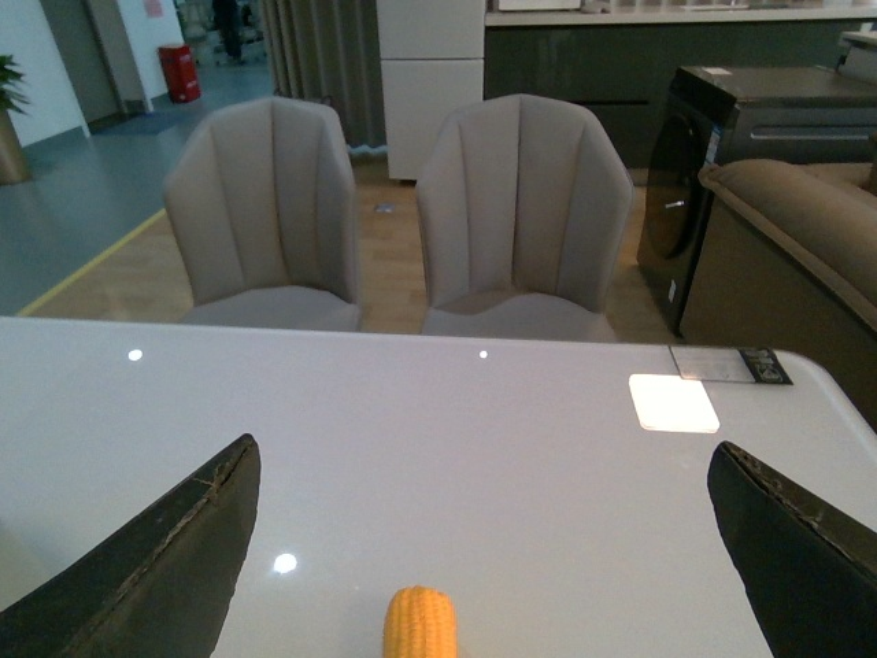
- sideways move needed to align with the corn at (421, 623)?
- 2.0 centimeters to the left
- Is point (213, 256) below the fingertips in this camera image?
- no
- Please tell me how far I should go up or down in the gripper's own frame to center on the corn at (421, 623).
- 27.2 centimeters down
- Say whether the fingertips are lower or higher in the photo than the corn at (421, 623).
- higher
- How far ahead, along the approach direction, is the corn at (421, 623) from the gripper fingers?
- ~13.8 centimeters
